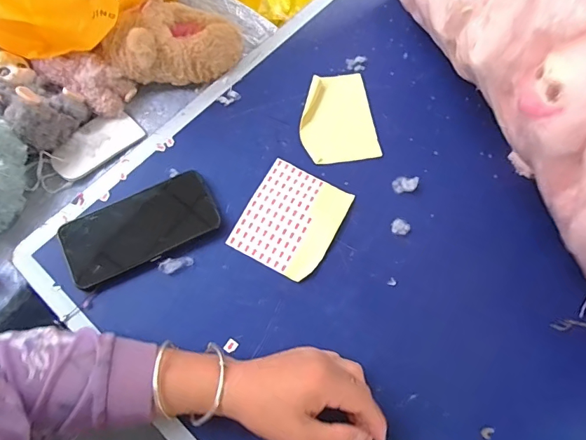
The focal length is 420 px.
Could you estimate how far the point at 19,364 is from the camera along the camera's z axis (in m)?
0.331

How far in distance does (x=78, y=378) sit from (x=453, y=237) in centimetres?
40.0

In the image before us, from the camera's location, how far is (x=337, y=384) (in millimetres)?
363

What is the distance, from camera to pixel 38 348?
0.345 m

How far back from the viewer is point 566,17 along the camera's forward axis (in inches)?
12.56

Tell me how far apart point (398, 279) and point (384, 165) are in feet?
0.450

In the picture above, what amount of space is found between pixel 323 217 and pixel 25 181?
0.346m

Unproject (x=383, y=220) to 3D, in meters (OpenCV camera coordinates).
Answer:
(0.100, 0.001, 0.483)

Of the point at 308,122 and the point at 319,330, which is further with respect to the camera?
the point at 308,122

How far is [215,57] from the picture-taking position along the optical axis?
0.520 metres

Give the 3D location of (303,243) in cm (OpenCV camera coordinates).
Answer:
(1.1, 2.6, 46.5)

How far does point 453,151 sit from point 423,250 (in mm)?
136

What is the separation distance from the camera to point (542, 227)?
1.600 ft

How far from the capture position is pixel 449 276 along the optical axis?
1.537 feet

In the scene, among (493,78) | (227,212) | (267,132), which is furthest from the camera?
(267,132)

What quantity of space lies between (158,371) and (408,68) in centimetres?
46.8

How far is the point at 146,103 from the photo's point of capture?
540 mm

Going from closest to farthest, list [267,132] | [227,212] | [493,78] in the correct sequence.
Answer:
[493,78], [227,212], [267,132]

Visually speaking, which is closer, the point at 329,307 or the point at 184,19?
the point at 329,307

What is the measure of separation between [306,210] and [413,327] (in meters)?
0.165

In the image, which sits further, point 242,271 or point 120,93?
point 120,93

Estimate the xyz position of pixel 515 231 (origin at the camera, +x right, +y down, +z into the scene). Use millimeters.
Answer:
(244, 12, 486)

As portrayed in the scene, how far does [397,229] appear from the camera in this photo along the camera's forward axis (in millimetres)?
478
